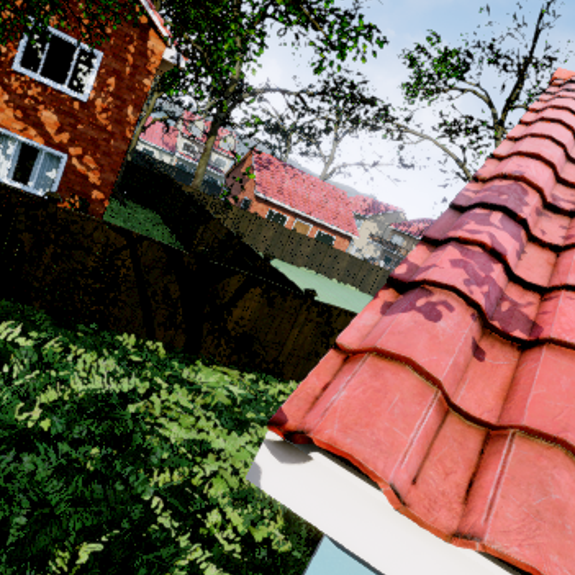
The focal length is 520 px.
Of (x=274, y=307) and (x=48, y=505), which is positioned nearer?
(x=48, y=505)

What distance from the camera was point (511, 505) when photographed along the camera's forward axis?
61.1 inches

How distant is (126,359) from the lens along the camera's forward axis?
10270 millimetres

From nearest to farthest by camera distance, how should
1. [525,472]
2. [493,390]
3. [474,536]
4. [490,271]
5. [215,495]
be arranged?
[474,536] < [525,472] < [493,390] < [490,271] < [215,495]

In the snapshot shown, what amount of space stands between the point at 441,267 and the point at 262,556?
613cm

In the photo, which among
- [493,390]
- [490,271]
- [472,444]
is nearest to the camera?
[472,444]

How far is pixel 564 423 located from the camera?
1810 millimetres

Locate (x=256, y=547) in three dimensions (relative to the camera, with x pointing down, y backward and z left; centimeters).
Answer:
(362, -713, 45)

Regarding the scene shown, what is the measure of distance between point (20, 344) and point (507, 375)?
9.15 meters

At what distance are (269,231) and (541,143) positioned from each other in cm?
3385

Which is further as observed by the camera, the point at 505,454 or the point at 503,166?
the point at 503,166

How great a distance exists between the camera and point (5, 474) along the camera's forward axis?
6.03 metres

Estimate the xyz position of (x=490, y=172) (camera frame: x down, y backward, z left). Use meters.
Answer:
(-0.76, -3.61, -1.34)

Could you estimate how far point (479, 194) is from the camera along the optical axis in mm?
3296

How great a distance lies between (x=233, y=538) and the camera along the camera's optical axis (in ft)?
23.7

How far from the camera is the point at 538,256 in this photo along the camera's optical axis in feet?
9.57

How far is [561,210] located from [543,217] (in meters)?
0.20

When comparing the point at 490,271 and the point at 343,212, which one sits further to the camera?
the point at 343,212

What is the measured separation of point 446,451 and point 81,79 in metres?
15.9

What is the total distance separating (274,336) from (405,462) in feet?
38.3

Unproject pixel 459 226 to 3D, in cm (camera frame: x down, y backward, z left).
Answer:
(-32, -286, -91)

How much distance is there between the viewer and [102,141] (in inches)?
604

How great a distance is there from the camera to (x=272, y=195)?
1711 inches
